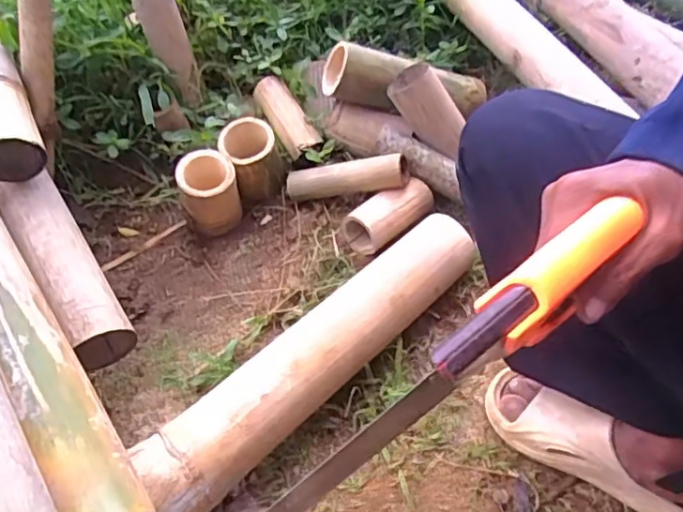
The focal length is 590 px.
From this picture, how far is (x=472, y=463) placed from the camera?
66.9cm

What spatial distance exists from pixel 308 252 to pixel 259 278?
77 millimetres

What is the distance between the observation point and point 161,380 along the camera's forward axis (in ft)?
2.389

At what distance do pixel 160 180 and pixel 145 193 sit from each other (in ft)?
0.099

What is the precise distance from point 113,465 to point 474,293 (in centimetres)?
49.2

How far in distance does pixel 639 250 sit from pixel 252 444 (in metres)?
0.411

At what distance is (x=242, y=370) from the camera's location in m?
0.639

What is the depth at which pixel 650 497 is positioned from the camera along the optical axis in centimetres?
59.6

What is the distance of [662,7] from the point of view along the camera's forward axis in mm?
1020

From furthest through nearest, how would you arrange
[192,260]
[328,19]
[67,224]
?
[328,19], [192,260], [67,224]

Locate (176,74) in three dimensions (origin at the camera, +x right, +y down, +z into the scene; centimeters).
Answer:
(-24.3, -26.8, 87.1)

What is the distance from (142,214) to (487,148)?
570 millimetres

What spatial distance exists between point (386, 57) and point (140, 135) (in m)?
0.379

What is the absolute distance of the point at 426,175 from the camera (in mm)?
827

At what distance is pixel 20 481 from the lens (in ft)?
1.249

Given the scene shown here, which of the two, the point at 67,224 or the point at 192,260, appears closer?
the point at 67,224

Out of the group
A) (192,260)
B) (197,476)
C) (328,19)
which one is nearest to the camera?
(197,476)

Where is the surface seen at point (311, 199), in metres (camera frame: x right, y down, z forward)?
(-0.044, -0.083, 0.858)

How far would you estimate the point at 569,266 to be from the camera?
326 millimetres

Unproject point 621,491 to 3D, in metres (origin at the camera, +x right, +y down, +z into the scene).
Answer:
(0.295, 0.249, 0.622)

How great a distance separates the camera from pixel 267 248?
840mm

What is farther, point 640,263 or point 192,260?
point 192,260

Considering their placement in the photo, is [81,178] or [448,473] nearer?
[448,473]
